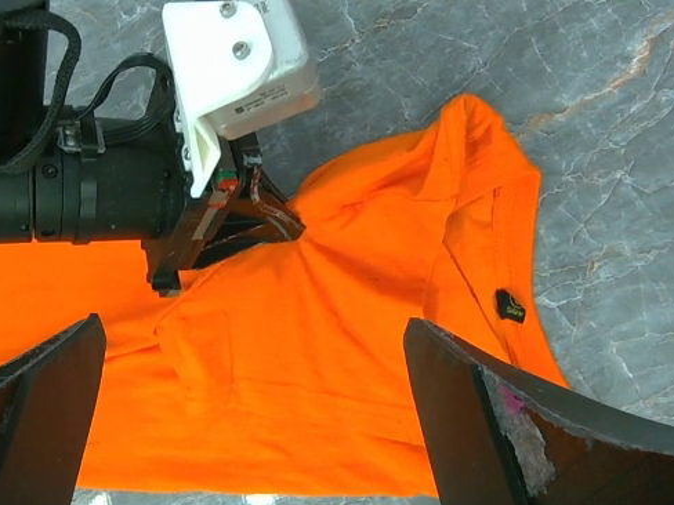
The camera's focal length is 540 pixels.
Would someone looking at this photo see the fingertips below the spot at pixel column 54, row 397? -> No.
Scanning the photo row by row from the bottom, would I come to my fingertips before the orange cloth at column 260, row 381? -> No.
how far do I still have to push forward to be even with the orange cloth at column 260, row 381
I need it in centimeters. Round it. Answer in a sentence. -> Only counting the approach direction, the orange cloth is forward of the fingertip plane by 9 cm.
